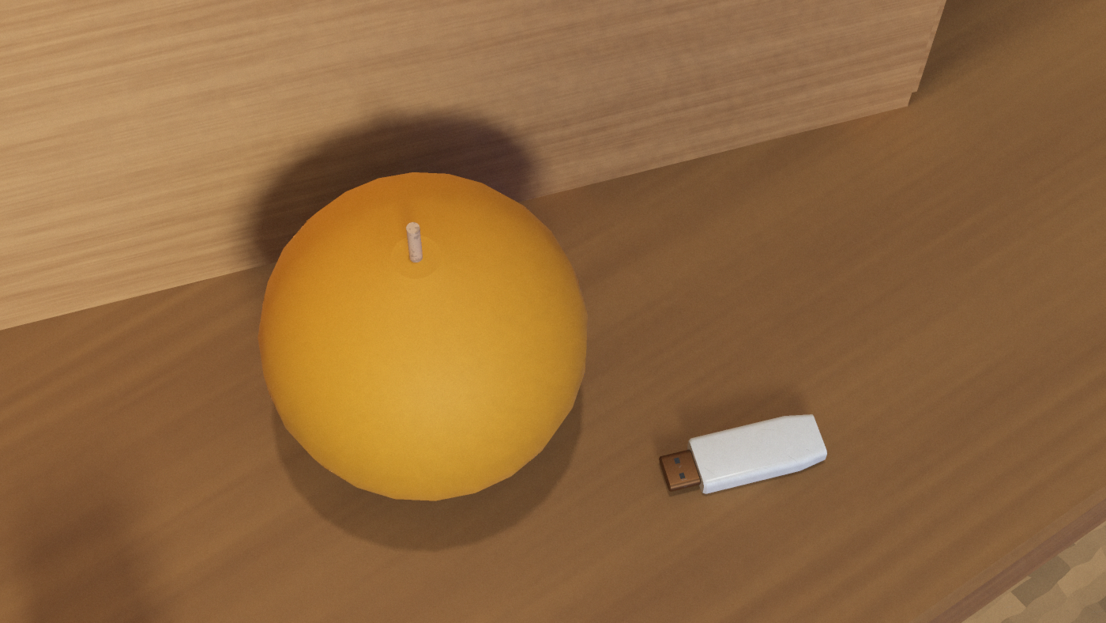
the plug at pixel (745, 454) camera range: 37 cm
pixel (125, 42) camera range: 32 cm
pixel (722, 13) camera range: 36 cm
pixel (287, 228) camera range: 38 cm
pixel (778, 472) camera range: 37 cm
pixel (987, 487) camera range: 37 cm
